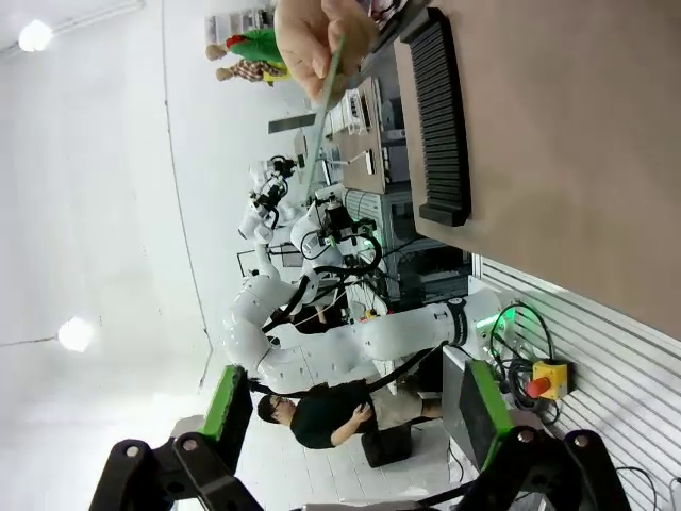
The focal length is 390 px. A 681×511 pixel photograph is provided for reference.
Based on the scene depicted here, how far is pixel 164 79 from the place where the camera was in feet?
14.455

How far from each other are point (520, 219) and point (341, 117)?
1940 mm

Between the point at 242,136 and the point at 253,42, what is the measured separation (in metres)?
2.008

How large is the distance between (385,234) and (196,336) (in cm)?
454.3

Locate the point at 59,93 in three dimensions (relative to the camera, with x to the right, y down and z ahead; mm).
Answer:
(-4049, -2440, 4009)

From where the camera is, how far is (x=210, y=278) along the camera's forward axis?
17.769 ft

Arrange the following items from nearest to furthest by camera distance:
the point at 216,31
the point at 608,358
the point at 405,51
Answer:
the point at 608,358 < the point at 405,51 < the point at 216,31

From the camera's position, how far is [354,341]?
3.059 feet

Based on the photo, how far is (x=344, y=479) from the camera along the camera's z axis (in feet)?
9.295

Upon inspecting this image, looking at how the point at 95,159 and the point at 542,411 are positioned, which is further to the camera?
the point at 95,159

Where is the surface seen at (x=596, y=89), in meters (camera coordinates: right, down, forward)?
(0.328, -0.224, 0.381)

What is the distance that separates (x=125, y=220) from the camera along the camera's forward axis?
4.860 metres

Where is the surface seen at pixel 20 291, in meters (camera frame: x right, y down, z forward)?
(-5.168, 0.438, 4.594)

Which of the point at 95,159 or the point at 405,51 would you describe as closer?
the point at 405,51

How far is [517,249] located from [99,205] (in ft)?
18.389

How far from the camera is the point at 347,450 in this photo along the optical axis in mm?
3168

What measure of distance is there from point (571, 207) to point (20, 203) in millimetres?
6469

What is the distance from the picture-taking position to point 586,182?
0.446 m

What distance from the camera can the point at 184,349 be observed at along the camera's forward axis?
561.6 centimetres

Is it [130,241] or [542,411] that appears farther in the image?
[130,241]

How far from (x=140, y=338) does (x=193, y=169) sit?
2.742m

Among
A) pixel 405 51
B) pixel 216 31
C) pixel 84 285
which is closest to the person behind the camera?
pixel 405 51

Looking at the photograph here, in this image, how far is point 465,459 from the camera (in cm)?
120.7
